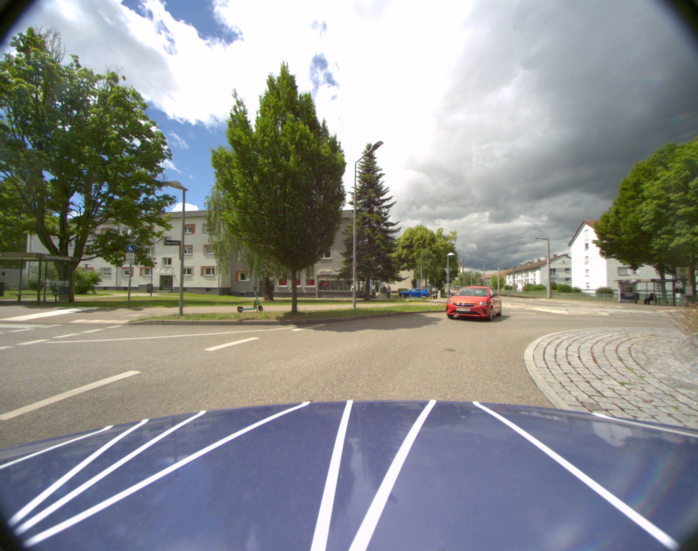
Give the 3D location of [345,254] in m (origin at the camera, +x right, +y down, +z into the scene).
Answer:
(-0.51, -2.40, 24.53)

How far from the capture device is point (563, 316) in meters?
12.0

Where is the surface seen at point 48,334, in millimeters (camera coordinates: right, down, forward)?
(-9119, 1699, 7395)

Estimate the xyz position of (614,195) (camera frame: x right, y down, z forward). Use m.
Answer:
(27.02, -8.43, 25.08)

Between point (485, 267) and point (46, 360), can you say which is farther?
point (485, 267)

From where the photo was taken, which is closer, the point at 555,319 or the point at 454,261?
the point at 555,319

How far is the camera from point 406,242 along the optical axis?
46.7 meters

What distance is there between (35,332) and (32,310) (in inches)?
211

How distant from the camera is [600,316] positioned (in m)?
12.6

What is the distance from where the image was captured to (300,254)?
966 centimetres

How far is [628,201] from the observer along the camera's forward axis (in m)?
22.4

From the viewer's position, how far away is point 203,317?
1017cm

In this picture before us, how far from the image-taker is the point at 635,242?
22659 millimetres

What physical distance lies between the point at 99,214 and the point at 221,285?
15093 millimetres

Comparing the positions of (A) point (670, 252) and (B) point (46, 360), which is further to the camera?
(A) point (670, 252)

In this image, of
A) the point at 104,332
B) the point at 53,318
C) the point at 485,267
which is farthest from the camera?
the point at 485,267

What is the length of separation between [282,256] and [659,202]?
28.2 meters

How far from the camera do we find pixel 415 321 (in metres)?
9.78

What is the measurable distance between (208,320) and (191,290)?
26920 millimetres

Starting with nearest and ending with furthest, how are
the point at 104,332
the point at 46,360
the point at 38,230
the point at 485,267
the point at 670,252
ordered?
the point at 46,360, the point at 104,332, the point at 38,230, the point at 670,252, the point at 485,267

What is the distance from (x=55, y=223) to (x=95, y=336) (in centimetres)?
1778

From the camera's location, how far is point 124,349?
5.94m

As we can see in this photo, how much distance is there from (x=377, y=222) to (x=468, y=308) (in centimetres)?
1518
